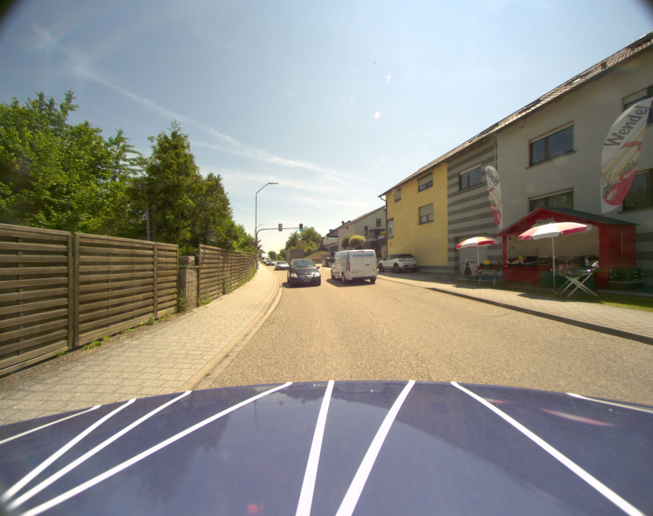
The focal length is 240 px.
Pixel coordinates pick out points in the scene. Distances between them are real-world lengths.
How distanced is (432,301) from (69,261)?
29.8 feet

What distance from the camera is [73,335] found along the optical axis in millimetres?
3831

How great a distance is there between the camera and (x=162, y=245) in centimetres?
673

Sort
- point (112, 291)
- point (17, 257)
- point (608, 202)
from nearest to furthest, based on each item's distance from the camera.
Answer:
point (17, 257), point (112, 291), point (608, 202)

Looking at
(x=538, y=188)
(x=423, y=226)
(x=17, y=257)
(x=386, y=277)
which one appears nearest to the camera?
(x=17, y=257)

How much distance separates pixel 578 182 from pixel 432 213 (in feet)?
28.9

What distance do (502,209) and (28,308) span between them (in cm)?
1645

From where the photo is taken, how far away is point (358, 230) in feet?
140

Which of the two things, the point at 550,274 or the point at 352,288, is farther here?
the point at 352,288

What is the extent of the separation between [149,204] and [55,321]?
3.87 m

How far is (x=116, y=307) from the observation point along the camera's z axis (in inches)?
182

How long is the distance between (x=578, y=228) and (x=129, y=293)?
13.1 m

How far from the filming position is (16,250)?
3.15 m

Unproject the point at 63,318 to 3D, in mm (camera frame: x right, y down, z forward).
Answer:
(-3936, 913, 3646)

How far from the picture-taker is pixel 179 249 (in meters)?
7.11

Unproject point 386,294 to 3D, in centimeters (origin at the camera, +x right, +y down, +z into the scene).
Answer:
(267, 162, 1053)

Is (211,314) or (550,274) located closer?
(211,314)

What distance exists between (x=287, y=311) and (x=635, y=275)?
37.6ft

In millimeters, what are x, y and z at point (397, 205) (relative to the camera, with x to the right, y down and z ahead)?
(6730, -4878, 22303)

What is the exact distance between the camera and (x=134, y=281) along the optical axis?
16.6 ft

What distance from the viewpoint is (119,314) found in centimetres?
468

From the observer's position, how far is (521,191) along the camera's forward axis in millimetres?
11606
